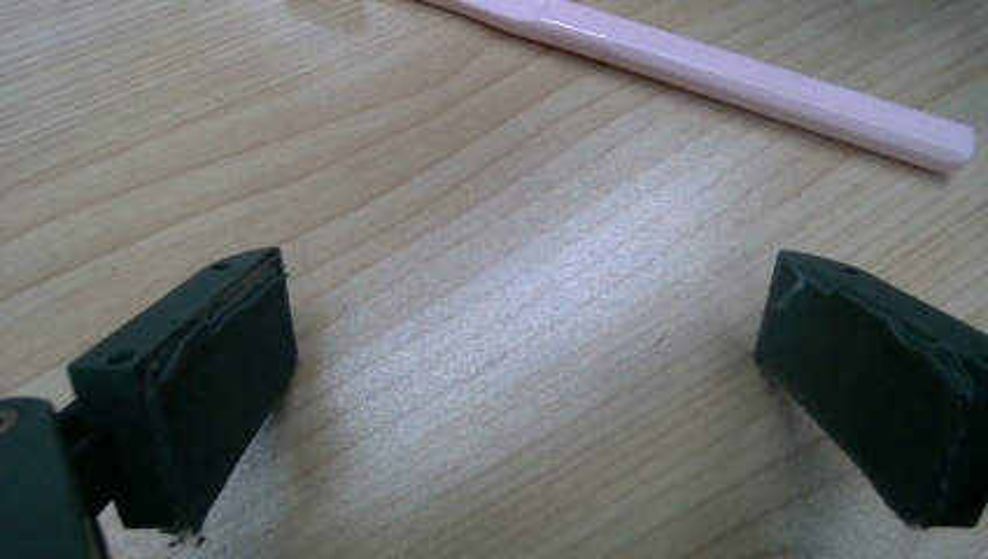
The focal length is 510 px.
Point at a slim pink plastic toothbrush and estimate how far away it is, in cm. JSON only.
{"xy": [914, 136], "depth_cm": 11.6}
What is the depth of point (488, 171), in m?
0.115
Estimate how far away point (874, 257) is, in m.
0.109
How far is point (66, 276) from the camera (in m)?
0.103
